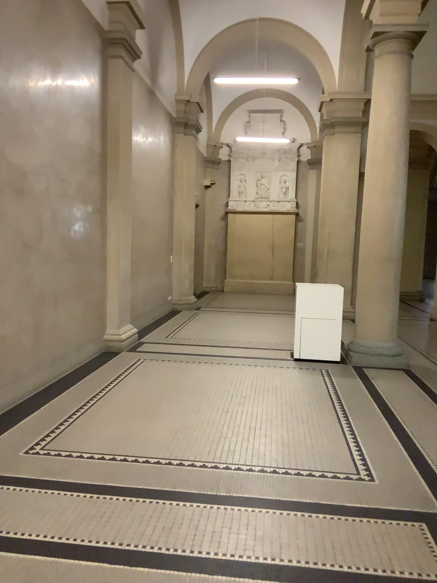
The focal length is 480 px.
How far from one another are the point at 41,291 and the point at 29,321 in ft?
1.07

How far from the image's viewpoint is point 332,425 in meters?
4.02

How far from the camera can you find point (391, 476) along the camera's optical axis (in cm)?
319

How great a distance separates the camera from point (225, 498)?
284cm

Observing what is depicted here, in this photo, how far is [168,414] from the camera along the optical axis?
4180mm

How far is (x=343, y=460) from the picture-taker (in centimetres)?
340

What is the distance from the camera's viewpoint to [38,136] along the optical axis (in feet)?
14.8

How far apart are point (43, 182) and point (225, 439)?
9.69 feet

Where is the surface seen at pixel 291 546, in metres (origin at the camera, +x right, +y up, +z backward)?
(0.36, -1.28, -2.40)

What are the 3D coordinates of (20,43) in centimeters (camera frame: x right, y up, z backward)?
(-170, 211, -412)

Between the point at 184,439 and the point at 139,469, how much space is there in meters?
0.55

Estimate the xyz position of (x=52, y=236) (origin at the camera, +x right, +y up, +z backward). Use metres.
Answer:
(-1.69, 0.53, -4.87)

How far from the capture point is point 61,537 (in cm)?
243

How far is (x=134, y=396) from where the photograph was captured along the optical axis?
4.63 meters

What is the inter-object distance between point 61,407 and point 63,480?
136cm

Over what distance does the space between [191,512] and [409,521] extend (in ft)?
3.95

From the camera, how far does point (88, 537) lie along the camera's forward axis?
2436 mm
